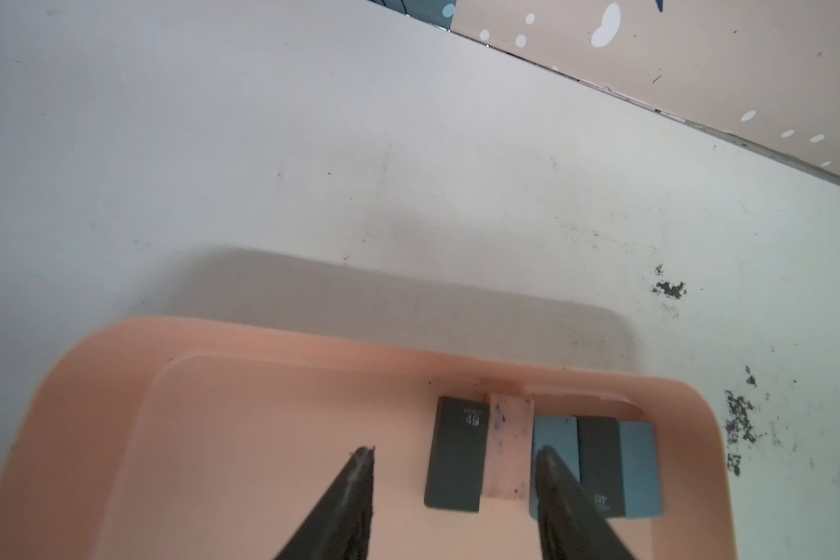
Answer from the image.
Could you tell me the side and height adjustment to line the gripper up with the salmon-pink storage box near (89, 373)?
1) left: 12.6 centimetres, up: 1.0 centimetres
2) right: 12.6 centimetres, up: 1.0 centimetres
1
Going 6 centimetres along the direction the fingers point: short of the black eraser near (455, 454) still?
1) No
2) Yes
1
What's the distance from my viewpoint to the salmon-pink storage box near (89, 373)?
1) 5.3 centimetres
2) 11.3 centimetres
2
Sideways distance, fingertips to the black eraser near (455, 454)?
left: 0.1 centimetres
